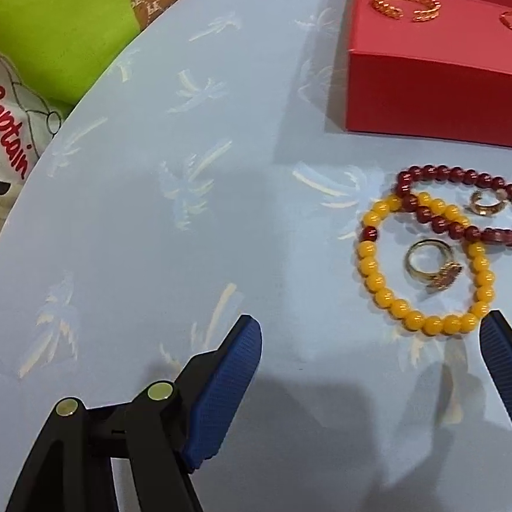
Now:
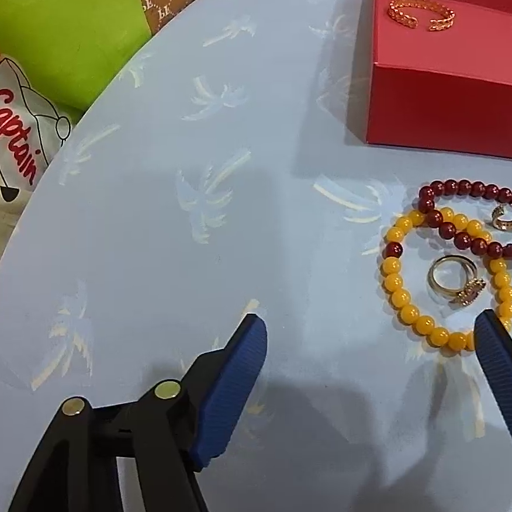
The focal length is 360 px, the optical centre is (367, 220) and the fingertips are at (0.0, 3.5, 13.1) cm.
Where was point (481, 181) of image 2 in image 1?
[460, 166]
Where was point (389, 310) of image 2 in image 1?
[365, 294]
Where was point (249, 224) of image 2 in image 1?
[228, 212]
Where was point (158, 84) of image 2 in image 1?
[144, 79]
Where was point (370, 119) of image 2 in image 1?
[349, 106]
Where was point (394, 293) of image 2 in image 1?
[369, 277]
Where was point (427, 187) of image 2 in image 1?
[405, 172]
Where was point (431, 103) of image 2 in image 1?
[408, 89]
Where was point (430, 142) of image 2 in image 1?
[410, 129]
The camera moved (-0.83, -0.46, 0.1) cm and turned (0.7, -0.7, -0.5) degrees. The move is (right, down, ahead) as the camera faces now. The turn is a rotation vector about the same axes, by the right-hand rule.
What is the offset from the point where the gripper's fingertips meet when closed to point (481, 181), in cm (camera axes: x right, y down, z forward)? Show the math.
Same point in image 1: (460, 166)
Lens distortion: too large to triangulate
Depth by eye ≈ 18.2 cm
Right of the camera ≈ 6.0 cm
Down from the camera ≈ -2.1 cm
Offset = (right, down, depth) - fingertips = (6.0, -2.1, 18.2) - (0.0, 3.5, 13.1) = (6.0, -5.6, 5.1) cm
If I closed now, would that point be between the fingertips? no
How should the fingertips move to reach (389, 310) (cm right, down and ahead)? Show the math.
Same point in image 1: (365, 294)
Lens distortion: small
With the camera's turn undone = (365, 294) rotated by (-0.7, 0.7, 0.5) degrees = (369, 299)
Parallax in x = 369 - 389 = -20 px
Pixels from centre = 369 - 367 = 2 px
Depth = (focal length × move right - pixels from centre × move ahead) / parallax = (360 × (-0.83) - 2 × 0.1) / (-20) = (-298.8 - 0.2) / (-20) = -299 / (-20) = 14.9 cm
Right of the camera = (x - centre x) × depth / focal length = (389 - 367) × 14.9 / 360 = 0.9 cm
Down from the camera = (y - centre y) × depth / focal length = (310 - 220) × 14.9 / 360 = 3.7 cm
Offset = (right, down, depth) - fingertips = (0.9, 3.7, 14.9) - (0.0, 3.5, 13.1) = (0.9, 0.2, 1.8) cm
If I closed now, would that point be between the fingertips? no
